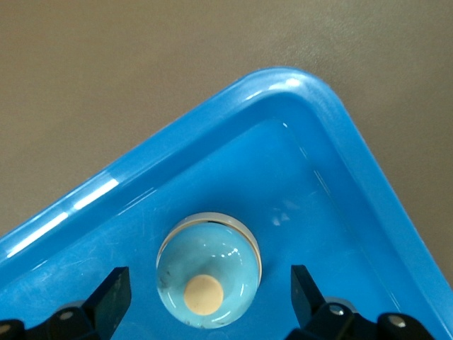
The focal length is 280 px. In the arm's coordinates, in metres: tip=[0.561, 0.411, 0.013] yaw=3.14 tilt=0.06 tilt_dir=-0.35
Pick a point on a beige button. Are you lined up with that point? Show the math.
Beige button: pixel (203, 292)
Going straight down, the gripper lands at: (210, 270)
Error right in the picture ≈ 0.000 m
Error up in the picture ≈ 0.001 m
Picture right, in the arm's axes = (cos(yaw), sin(yaw)) = (cos(3.14), sin(3.14)) = (-1.000, 0.002)
Picture up, in the arm's axes = (-sin(yaw), cos(yaw)) = (-0.002, -1.000)
Move = error right × picture right + error up × picture up = 0.000 × (-1.000, 0.002) + 0.001 × (-0.002, -1.000) = (0.000, -0.001) m
Goal = tip + move = (0.561, 0.411) + (0.000, -0.001) = (0.561, 0.410) m
Distance to move = √(0.000² + (-0.001)²) = 0.001 m
Lined up (within 0.02 m)? 0.001 < 0.02, so yes
